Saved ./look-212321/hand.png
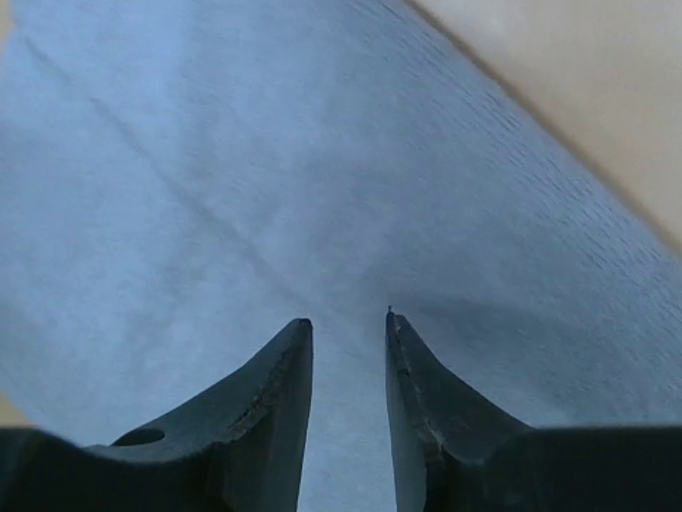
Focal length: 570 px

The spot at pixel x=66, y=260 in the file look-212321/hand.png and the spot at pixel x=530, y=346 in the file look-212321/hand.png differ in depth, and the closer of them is the spot at pixel x=530, y=346 in the file look-212321/hand.png.
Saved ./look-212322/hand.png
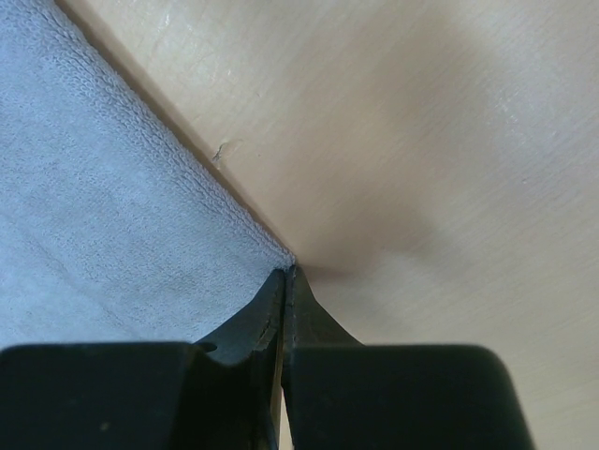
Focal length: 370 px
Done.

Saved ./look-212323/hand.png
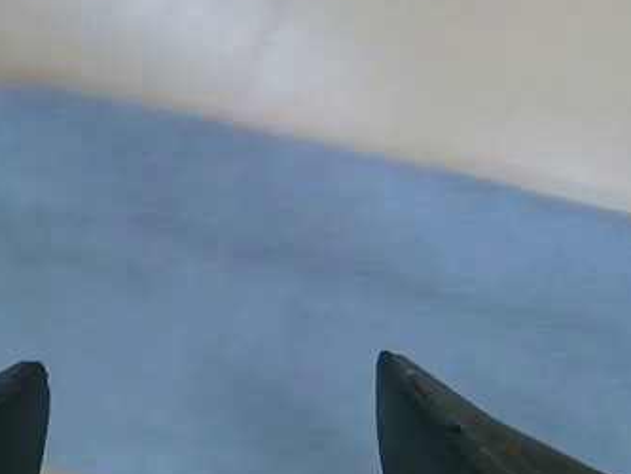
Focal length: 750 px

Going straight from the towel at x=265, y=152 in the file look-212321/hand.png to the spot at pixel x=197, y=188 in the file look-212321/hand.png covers three centimetres.
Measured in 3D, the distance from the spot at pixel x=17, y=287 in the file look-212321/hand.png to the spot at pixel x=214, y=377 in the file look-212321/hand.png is eleven centimetres.
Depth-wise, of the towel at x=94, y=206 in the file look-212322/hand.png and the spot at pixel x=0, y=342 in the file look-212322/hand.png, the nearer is the towel at x=94, y=206 in the file look-212322/hand.png.
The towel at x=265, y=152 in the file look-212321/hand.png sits seventeen centimetres from the camera.
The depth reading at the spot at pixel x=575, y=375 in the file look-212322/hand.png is fifteen centimetres.
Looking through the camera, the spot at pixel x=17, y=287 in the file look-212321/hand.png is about twenty-five centimetres away.
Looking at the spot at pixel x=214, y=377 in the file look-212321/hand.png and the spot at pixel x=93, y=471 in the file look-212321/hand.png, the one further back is the spot at pixel x=214, y=377 in the file look-212321/hand.png.
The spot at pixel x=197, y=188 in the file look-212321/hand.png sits nineteen centimetres from the camera.
